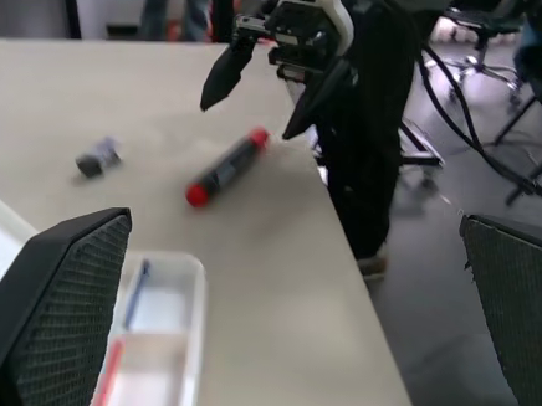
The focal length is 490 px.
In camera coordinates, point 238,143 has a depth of 0.43 m.
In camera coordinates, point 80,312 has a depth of 0.08 m.
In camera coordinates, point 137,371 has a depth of 0.24 m.
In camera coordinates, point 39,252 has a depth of 0.07 m.
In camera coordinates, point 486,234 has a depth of 0.10 m.
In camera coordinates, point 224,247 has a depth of 0.33 m.
